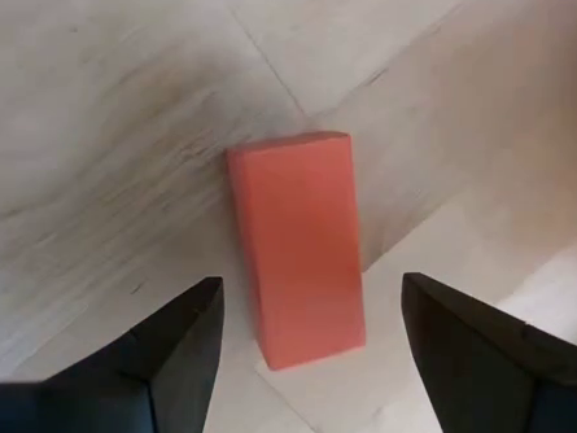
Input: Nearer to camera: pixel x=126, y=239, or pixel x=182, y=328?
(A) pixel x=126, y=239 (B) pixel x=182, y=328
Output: B
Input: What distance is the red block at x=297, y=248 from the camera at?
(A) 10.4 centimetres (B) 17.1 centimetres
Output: A
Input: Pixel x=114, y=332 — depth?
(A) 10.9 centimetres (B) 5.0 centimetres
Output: A
